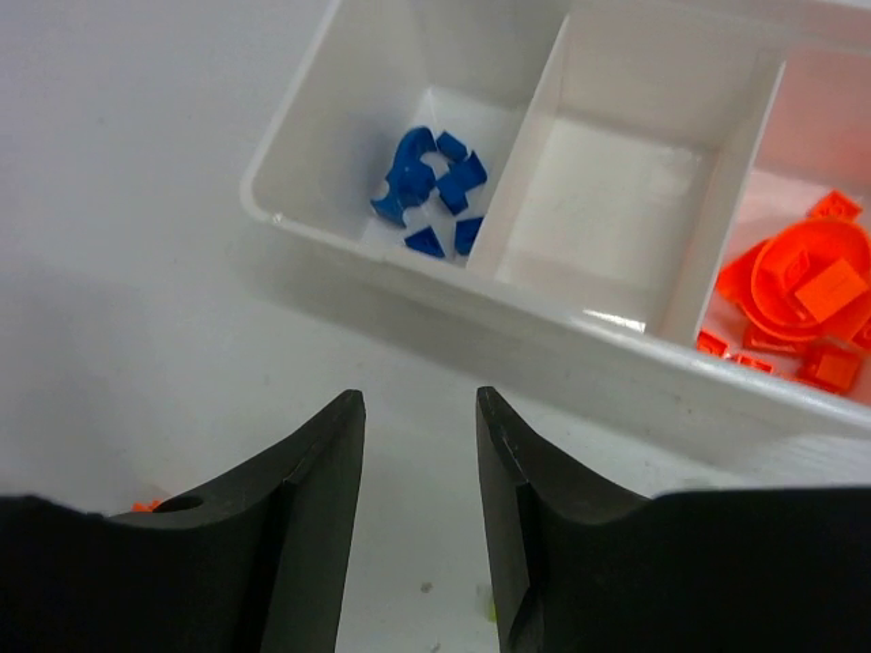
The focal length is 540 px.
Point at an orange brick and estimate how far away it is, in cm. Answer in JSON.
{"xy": [836, 286], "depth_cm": 21.1}
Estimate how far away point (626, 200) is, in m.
0.270
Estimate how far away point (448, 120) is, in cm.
29.8
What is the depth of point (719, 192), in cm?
23.7
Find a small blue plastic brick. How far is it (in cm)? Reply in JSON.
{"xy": [425, 241], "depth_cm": 27.7}
